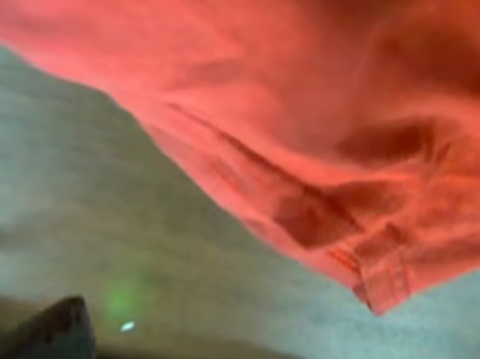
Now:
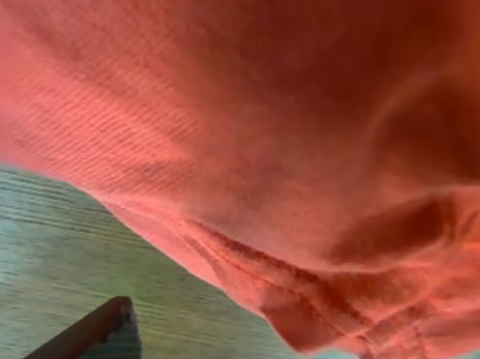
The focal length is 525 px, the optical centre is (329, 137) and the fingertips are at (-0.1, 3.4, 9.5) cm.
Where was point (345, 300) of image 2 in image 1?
[344, 210]
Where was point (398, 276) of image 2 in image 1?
[386, 191]
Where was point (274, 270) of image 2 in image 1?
[286, 183]
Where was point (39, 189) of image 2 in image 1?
[96, 118]
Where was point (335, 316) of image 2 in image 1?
[336, 221]
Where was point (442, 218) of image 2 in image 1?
[421, 138]
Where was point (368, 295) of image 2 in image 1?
[362, 206]
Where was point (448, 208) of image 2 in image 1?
[427, 132]
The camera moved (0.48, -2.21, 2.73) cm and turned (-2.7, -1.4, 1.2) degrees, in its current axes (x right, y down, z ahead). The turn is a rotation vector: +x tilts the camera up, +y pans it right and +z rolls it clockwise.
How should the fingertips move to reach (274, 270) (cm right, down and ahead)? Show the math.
Match in image 1: (286, 183)
Lens distortion: small
Without the rotation = (286, 183) rotated by (2.7, 1.4, -1.2) degrees = (300, 159)
Disparity in y = 159 − 270 = -111 px
Pixels from centre = 159 − 137 = 22 px
Depth = (focal length × move down − pixels from centre × move ahead) / disparity = (525 × (-2.21) − 22 × 2.73) / (-111) = (-1160.25 − 60.06) / (-111) = -1220.31 / (-111) = 11.0 cm
Right of the camera = (x − centre x) × depth / focal length = (274 − 329) × 11.0 / 525 = -1.2 cm
Down from the camera = (y − centre y) × depth / focal length = (270 − 137) × 11.0 / 525 = 2.8 cm
From the fingertips = (right, down, depth) − fingertips = (-1.2, 2.8, 11.0) − (-0.1, 3.4, 9.5) = (-1.1, -0.6, 1.5) cm
Would the fingertips close on that exact spot? no
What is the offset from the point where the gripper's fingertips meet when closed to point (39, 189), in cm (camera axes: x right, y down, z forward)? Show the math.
Match in image 1: (96, 118)
Lens distortion: small
Without the rotation = (96, 118) rotated by (2.7, 1.4, -1.2) degrees = (110, 98)
Disparity in y = 98 − 189 = -91 px
Pixels from centre = 98 − 137 = -39 px
Depth = (focal length × move down − pixels from centre × move ahead) / disparity = (525 × (-2.21) − (-39) × 2.73) / (-91) = (-1160.25 − (-106.47)) / (-91) = -1053.78 / (-91) = 11.6 cm
Right of the camera = (x − centre x) × depth / focal length = (39 − 329) × 11.6 / 525 = -6.4 cm
Down from the camera = (y − centre y) × depth / focal length = (189 − 137) × 11.6 / 525 = 1.1 cm
From the fingertips = (right, down, depth) − fingertips = (-6.4, 1.1, 11.6) − (-0.1, 3.4, 9.5) = (-6.3, -2.3, 2.1) cm
Would the fingertips close on that exact spot? no
